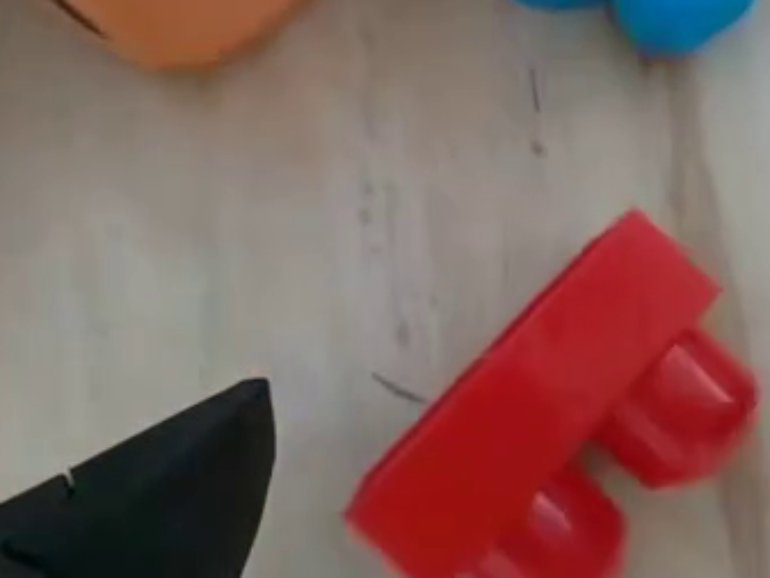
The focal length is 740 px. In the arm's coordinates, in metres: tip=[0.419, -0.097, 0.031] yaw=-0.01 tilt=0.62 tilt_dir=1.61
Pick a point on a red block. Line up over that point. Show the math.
Red block: at (558, 435)
Spot straight below the gripper: (528, 404)
Offset right in the picture ≈ 0.005 m
Offset up in the picture ≈ -0.005 m
Picture right, in the arm's axes = (cos(yaw), sin(yaw)) = (cos(-0.01), sin(-0.01)) = (1.000, -0.010)
Picture up, in the arm's axes = (-sin(yaw), cos(yaw)) = (0.010, 1.000)
Move = offset right · picture right + offset up · picture up = 0.005 · (1.000, -0.010) + (-0.005) · (0.010, 1.000) = (0.005, -0.005) m
Target = tip + move = (0.419, -0.097) + (0.005, -0.005) = (0.424, -0.102) m
Distance to move = √(0.005² + (-0.005)²) = 0.007 m
Lined up before moving (within 0.02 m)? 0.007 < 0.02, so yes
